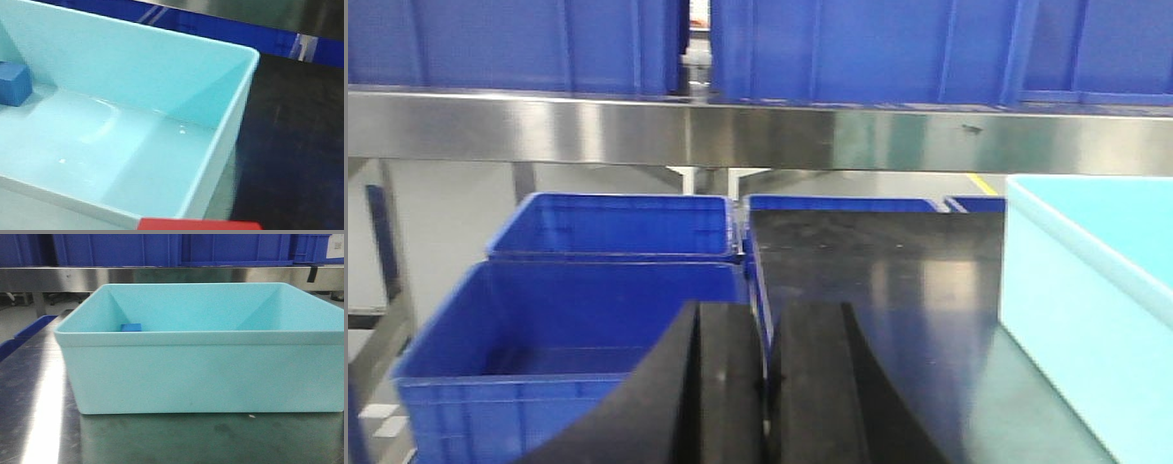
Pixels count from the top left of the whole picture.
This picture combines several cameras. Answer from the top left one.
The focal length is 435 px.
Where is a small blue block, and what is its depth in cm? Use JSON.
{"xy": [6, 83], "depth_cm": 47.2}
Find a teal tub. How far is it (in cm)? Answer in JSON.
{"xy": [19, 208], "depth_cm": 29.3}
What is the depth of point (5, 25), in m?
0.496
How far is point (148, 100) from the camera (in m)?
0.490
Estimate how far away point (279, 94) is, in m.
0.550
